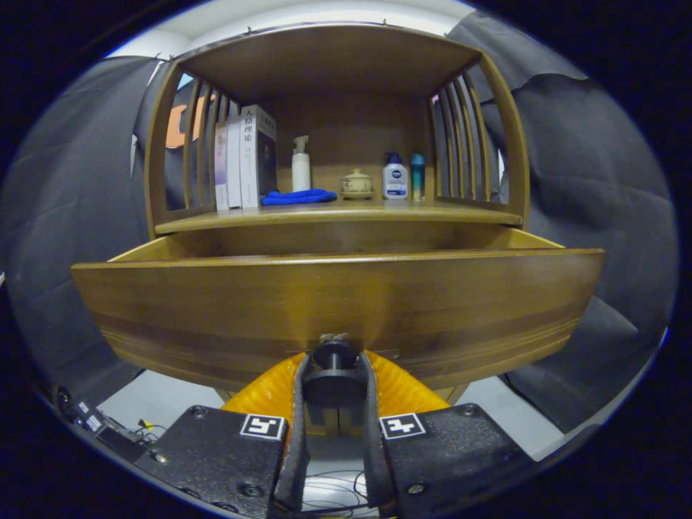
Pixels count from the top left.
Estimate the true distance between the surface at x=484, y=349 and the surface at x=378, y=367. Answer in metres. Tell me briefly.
0.093 m
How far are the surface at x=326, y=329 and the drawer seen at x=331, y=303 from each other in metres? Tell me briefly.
~0.021 m
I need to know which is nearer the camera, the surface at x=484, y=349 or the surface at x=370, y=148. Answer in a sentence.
The surface at x=484, y=349 is closer.
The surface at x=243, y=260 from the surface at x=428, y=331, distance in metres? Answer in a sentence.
I get 0.123 m.
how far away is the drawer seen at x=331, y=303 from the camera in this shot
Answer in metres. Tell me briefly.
Somewhere near 0.129 m.
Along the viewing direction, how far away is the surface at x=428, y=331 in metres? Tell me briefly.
0.136 m, roughly.
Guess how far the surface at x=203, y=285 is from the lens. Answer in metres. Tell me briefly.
About 0.123 m from the camera.
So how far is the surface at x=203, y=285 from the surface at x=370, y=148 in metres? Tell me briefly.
approx 0.625 m
